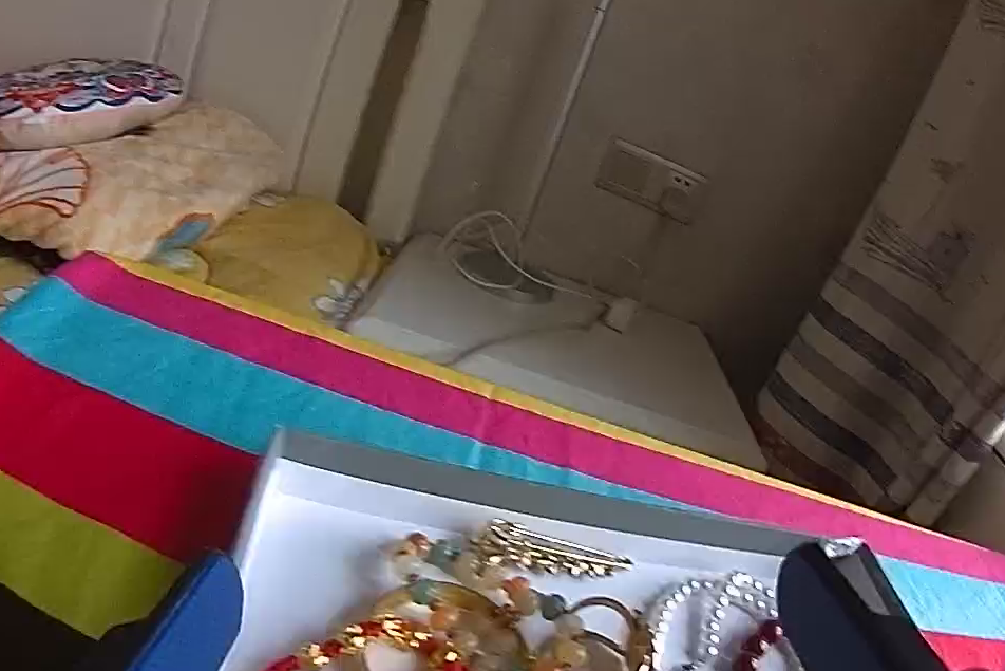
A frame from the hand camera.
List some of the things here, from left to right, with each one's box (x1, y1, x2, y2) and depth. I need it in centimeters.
- white nightstand: [347, 236, 765, 471], 85.2 cm
- gold hair clip: [470, 519, 632, 578], 24.9 cm

